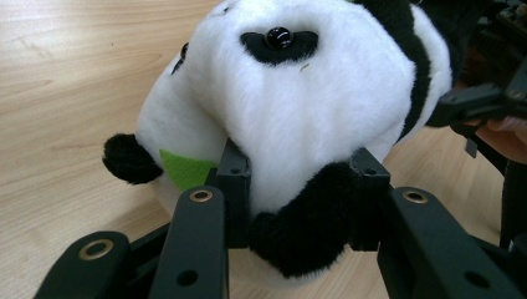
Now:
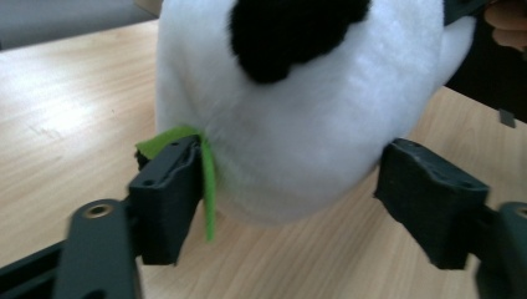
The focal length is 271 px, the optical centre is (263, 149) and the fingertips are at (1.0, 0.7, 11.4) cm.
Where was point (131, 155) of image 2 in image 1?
[125, 97]
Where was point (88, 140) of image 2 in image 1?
[83, 69]
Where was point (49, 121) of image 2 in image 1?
[40, 37]
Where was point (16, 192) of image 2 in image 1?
[1, 108]
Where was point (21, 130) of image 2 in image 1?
[9, 39]
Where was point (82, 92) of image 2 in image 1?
[81, 14]
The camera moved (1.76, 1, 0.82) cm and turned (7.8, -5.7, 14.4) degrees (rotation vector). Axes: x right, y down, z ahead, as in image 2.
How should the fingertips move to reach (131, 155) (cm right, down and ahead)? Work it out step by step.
In image 1: (125, 97)
Lens distortion: small
Without the rotation = (125, 97) rotated by (-7.8, 5.7, -14.4) degrees = (155, 166)
Parallax in x = 155 - 131 = 24 px
Pixels from centre = 155 - 263 = -108 px
Depth = (focal length * move right - pixels from centre * move ahead) / parallax = (271 * 1.76 - (-108) * 0.82) / 24 = (476.96 - (-88.56)) / 24 = 565.52 / 24 = 23.6 cm
Right of the camera = (x - centre x) * depth / focal length = (131 - 263) * 23.6 / 271 = -11.5 cm
Down from the camera = (y - centre y) * depth / focal length = (155 - 149) * 23.6 / 271 = 0.5 cm
Offset = (right, down, depth) - fingertips = (-11.5, 0.5, 23.6) - (1.0, 0.7, 11.4) = (-12.5, -0.2, 12.2) cm
Between the fingers? no
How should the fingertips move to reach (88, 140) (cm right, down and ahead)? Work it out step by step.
In image 1: (83, 69)
Lens distortion: small
Without the rotation = (83, 69) rotated by (-7.8, 5.7, -14.4) degrees = (114, 151)
Parallax in x = 114 - 88 = 26 px
Pixels from centre = 114 - 263 = -149 px
Depth = (focal length * move right - pixels from centre * move ahead) / parallax = (271 * 1.76 - (-149) * 0.82) / 26 = (476.96 - (-122.18)) / 26 = 599.14 / 26 = 23.0 cm
Right of the camera: about -15.0 cm
Down from the camera: about -0.8 cm
Offset = (right, down, depth) - fingertips = (-15.0, -0.8, 23.0) - (1.0, 0.7, 11.4) = (-16.0, -1.5, 11.6) cm
Between the fingers? no
